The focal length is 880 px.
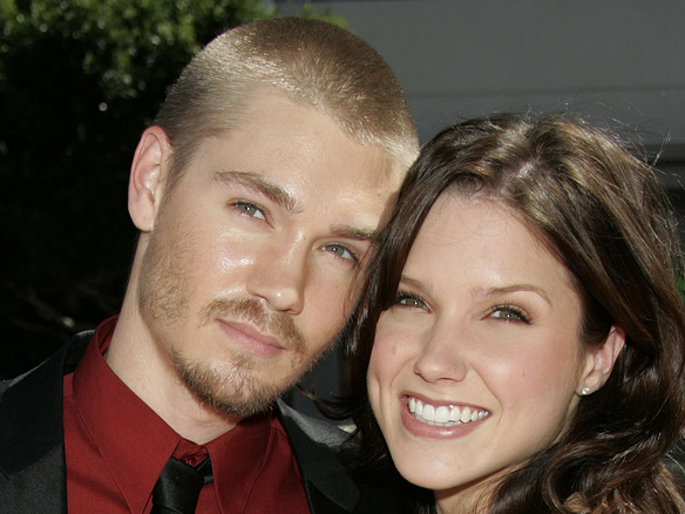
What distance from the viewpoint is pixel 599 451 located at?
2287 millimetres

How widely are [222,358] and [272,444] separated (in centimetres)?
47

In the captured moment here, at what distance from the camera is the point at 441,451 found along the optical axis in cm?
215

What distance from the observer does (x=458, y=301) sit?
2121 mm

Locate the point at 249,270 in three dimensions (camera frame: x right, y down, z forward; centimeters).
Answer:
(-23, 3, 214)

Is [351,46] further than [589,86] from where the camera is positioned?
No

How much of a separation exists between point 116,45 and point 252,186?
5264 mm

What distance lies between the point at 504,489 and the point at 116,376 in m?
1.04

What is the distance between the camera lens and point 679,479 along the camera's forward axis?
2345mm

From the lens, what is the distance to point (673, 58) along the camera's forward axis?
9417 millimetres

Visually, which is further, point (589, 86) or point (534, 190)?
point (589, 86)

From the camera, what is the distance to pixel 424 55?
31.3 ft

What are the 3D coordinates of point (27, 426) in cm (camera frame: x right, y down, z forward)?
(-72, 39, 200)

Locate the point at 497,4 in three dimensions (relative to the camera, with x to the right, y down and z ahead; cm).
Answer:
(166, -271, 947)

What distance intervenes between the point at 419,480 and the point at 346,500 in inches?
11.8

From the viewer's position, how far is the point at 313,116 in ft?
7.38

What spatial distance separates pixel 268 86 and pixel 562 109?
0.85 meters

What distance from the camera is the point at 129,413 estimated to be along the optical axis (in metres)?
2.15

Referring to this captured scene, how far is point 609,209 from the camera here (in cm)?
218

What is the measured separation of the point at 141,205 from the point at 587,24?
317 inches

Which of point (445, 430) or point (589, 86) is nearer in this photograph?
point (445, 430)
